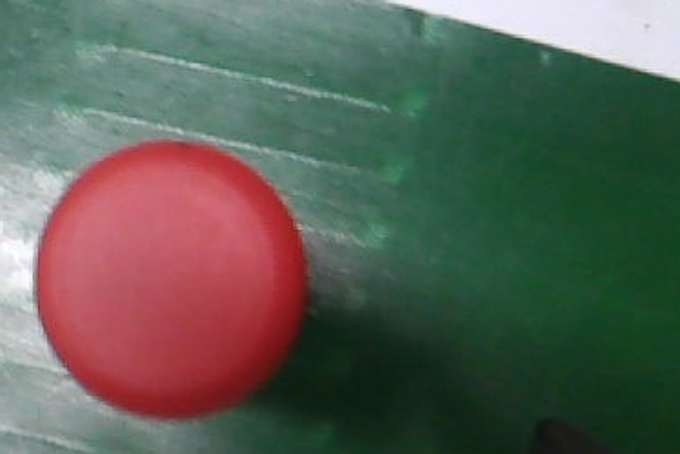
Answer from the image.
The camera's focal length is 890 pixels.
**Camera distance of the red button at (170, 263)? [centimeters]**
11.1 cm

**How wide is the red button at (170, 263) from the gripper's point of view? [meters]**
0.034 m

